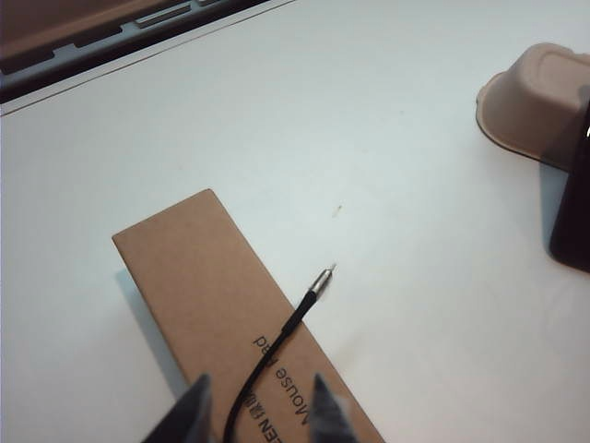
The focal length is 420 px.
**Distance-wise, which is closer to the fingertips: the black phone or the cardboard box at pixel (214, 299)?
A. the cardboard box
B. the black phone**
A

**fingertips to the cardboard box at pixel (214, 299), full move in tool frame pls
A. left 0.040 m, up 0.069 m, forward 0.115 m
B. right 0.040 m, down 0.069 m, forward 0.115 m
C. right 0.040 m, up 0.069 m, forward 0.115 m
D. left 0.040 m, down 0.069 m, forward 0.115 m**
D

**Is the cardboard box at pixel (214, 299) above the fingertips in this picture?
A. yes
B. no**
A

